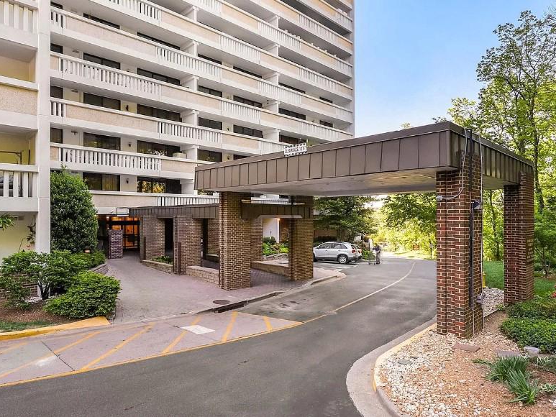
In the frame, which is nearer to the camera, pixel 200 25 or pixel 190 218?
pixel 190 218

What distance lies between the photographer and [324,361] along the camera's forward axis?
7.57 metres

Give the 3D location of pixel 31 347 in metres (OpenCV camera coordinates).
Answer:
(-5.38, 3.03, 8.03)

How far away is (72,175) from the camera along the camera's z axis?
17446 millimetres

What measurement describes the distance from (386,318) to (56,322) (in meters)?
9.22

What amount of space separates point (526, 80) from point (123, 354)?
24.0m

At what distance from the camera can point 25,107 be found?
40.7 feet

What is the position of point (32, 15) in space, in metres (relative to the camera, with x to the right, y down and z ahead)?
(-8.36, -6.57, 12.54)

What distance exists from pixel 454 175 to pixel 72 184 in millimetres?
15302

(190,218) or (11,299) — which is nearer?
(11,299)

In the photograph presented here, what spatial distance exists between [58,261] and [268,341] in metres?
6.90

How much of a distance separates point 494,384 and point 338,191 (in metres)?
10.8

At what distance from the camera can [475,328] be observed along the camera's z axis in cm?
861

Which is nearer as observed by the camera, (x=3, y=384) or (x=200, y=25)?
(x=3, y=384)

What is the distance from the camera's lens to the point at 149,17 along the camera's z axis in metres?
24.0

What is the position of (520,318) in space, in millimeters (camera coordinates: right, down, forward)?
(6005, 2718, 9320)

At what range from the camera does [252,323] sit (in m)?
10.6

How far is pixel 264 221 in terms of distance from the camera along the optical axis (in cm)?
3267

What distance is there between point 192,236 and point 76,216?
5416 millimetres

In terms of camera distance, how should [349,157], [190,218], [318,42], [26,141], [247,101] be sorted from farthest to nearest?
[318,42]
[247,101]
[190,218]
[26,141]
[349,157]

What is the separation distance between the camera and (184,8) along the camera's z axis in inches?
1058

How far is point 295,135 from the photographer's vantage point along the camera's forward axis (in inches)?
1367

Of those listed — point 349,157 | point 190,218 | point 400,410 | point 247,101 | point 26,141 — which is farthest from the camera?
point 247,101
